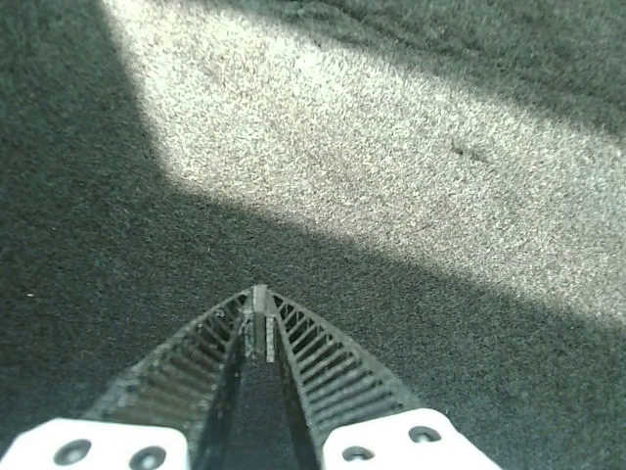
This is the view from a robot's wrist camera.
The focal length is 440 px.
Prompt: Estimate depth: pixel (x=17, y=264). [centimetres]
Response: 15.8 centimetres.

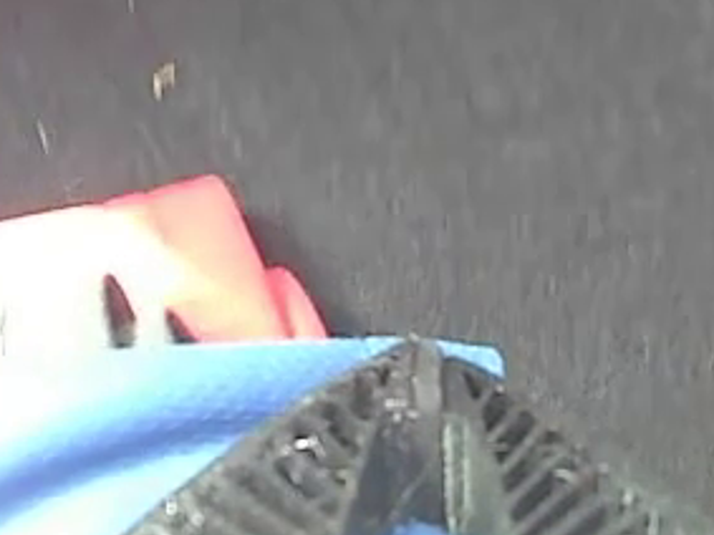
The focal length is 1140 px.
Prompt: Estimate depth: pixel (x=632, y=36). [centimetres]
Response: 19.4 centimetres.

